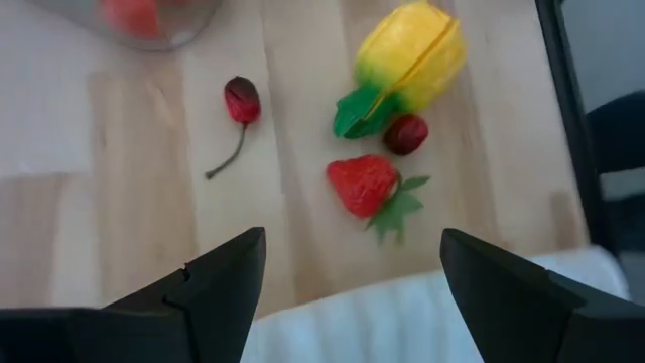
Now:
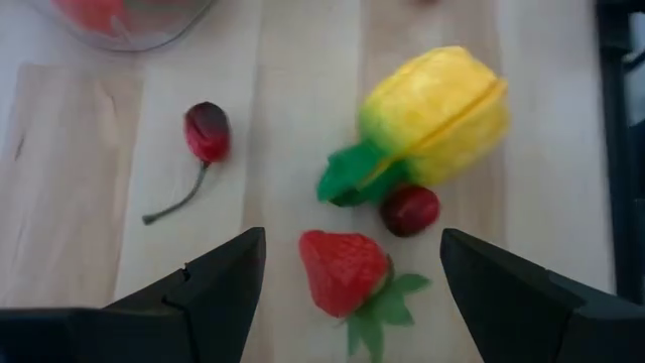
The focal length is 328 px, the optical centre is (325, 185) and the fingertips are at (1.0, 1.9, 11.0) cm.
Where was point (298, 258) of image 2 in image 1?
[328, 183]
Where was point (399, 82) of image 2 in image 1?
[380, 33]
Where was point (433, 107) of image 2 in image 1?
[409, 46]
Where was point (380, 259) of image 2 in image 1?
[389, 173]
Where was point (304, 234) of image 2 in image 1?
[329, 165]
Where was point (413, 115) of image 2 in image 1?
[395, 56]
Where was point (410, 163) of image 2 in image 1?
[400, 94]
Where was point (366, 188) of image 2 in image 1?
[370, 117]
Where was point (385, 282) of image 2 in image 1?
[397, 187]
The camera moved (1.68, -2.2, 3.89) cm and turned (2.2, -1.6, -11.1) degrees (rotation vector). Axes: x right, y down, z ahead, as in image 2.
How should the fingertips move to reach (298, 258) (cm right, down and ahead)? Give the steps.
In image 1: (328, 183)
Lens distortion: small
Corrected for the turn = (328, 183) rotated by (-2.2, 1.6, 11.1) degrees = (336, 197)
Shift in y = 197 - 258 = -61 px
Pixels from centre = 197 - 185 = 12 px
Depth = (focal length * move down - pixels from centre * move ahead) / shift = (328 * (-2.2) - 12 * 3.89) / (-61) = (-721.6 - 46.68) / (-61) = -768.28 / (-61) = 12.6 cm
Right of the camera = (x - centre x) * depth / focal length = (298 - 325) * 12.6 / 328 = -1.0 cm
Down from the camera = (y - centre y) * depth / focal length = (258 - 185) * 12.6 / 328 = 2.8 cm
From the fingertips = (right, down, depth) - fingertips = (-1.0, 2.8, 12.6) - (1.0, 1.9, 11.0) = (-2.0, 0.9, 1.6) cm
If I closed now, would that point be between the fingertips? maybe
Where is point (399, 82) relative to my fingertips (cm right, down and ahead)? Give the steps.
In image 1: (380, 33)
Lens distortion: small
Corrected for the turn = (380, 33) rotated by (-2.2, 1.6, 11.1) degrees = (415, 61)
Shift in y = 61 - 82 = -21 px
Pixels from centre = 61 - 185 = -124 px
Depth = (focal length * move down - pixels from centre * move ahead) / shift = (328 * (-2.2) - (-124) * 3.89) / (-21) = (-721.6 - (-482.36)) / (-21) = -239.24 / (-21) = 11.4 cm
Right of the camera = (x - centre x) * depth / focal length = (399 - 325) * 11.4 / 328 = 2.6 cm
Down from the camera = (y - centre y) * depth / focal length = (82 - 185) * 11.4 / 328 = -3.6 cm
From the fingertips = (right, down, depth) - fingertips = (2.6, -3.6, 11.4) - (1.0, 1.9, 11.0) = (1.6, -5.5, 0.4) cm
If I closed now, would that point be between the fingertips? no
